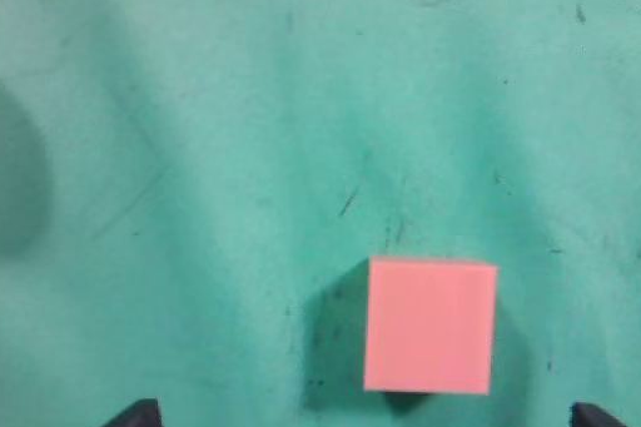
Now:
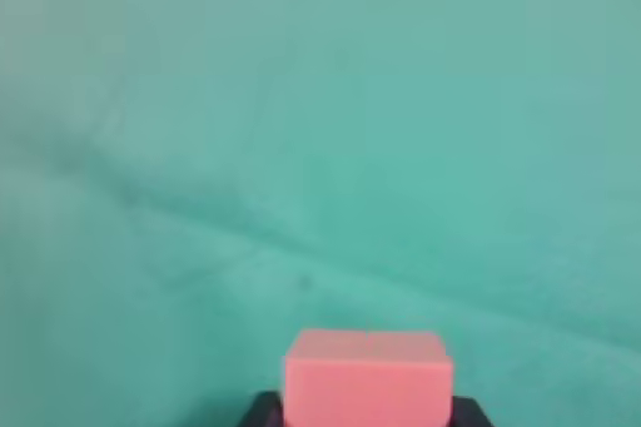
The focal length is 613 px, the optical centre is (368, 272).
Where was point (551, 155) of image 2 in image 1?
out of view
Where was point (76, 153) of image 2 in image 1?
out of view
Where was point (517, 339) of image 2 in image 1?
out of view
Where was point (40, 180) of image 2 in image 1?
out of view
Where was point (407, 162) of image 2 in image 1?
out of view
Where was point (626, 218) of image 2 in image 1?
out of view
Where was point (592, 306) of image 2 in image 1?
out of view
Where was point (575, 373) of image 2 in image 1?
out of view
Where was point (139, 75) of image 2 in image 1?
out of view
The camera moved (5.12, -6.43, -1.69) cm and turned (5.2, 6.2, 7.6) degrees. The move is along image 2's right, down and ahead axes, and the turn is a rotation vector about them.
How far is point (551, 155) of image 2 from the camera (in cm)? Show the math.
Same point in image 1: out of view, so can't triangulate
Estimated depth ≈ 21.1 cm
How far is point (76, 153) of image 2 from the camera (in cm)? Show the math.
Same point in image 1: out of view, so can't triangulate
Estimated depth ≈ 19.5 cm
